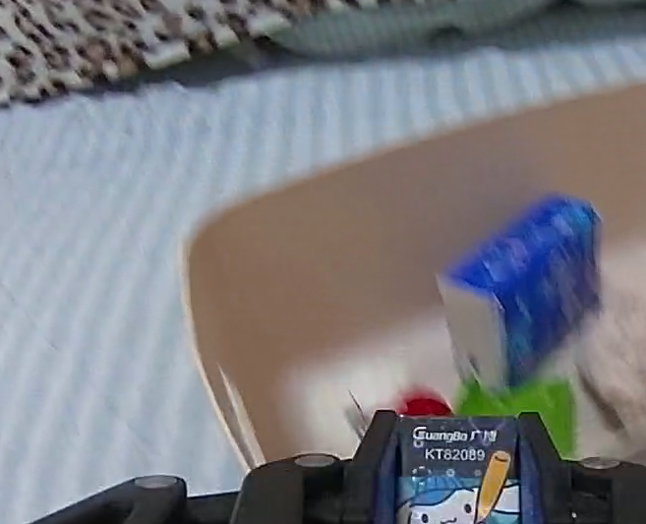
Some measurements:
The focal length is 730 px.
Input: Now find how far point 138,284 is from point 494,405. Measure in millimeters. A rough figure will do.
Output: approx. 242 mm
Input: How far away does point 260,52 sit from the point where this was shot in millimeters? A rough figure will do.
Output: approx. 703 mm
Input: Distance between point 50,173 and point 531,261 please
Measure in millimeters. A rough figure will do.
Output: approx. 430 mm
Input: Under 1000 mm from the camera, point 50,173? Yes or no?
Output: yes
